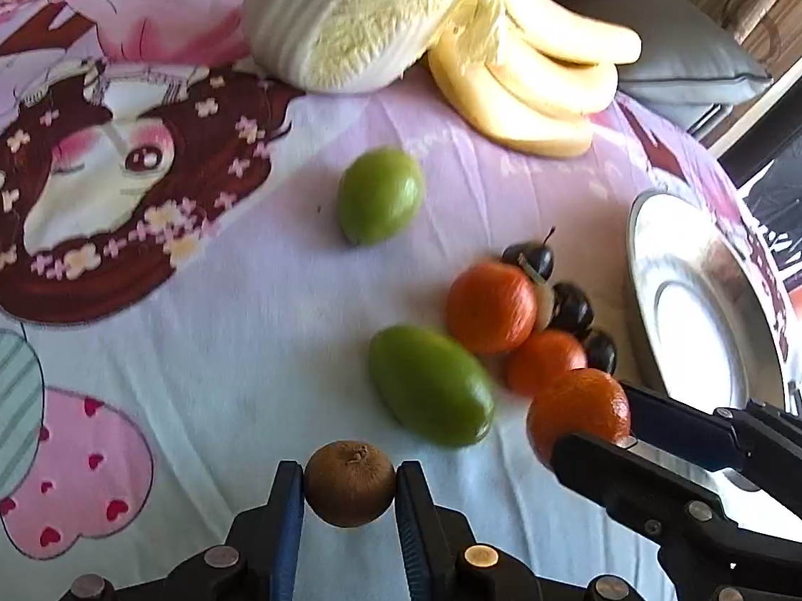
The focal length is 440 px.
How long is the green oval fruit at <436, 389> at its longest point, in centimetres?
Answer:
5.4 centimetres.
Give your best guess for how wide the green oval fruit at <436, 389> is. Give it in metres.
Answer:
0.037 metres.
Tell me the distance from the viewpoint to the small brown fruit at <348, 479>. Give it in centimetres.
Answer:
11.2 centimetres.
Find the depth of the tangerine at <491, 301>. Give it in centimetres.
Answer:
17.3 centimetres.
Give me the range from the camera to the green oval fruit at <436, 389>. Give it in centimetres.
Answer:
15.4 centimetres.
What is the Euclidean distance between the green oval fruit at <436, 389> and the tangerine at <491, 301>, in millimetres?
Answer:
48 millimetres.
